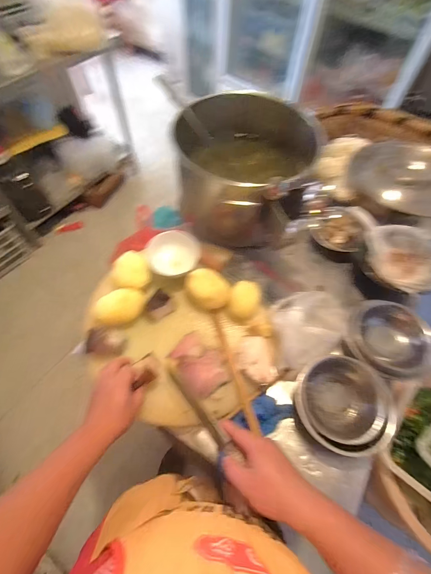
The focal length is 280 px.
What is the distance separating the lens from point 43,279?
1.731 m

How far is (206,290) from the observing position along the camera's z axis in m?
0.588

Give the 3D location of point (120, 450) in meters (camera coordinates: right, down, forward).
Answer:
(-0.390, 0.670, 1.137)

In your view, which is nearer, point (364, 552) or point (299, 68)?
point (364, 552)

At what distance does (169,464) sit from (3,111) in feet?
5.853

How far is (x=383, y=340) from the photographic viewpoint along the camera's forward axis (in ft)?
2.021

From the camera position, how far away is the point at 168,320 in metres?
0.587

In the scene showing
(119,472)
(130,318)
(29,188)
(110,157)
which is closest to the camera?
(130,318)

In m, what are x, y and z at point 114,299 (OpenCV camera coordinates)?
(-0.204, 0.024, 0.559)

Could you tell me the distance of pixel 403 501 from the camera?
58.9 centimetres

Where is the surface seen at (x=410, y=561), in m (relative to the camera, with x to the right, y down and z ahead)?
(0.188, 0.266, 0.267)

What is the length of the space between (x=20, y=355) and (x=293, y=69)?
2407 millimetres

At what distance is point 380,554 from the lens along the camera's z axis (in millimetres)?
272

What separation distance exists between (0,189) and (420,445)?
198.2 cm

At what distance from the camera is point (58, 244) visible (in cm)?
175.7

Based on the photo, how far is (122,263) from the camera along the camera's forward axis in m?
0.597

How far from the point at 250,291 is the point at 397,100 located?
1557 mm

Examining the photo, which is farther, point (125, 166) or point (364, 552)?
point (125, 166)

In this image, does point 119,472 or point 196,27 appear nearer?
point 119,472

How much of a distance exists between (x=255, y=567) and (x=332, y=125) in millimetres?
1188

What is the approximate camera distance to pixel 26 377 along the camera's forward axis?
168.9cm

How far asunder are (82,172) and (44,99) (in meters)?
0.413

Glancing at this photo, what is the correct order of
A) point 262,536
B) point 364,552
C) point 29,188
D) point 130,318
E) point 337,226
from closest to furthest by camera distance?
point 364,552, point 262,536, point 130,318, point 337,226, point 29,188
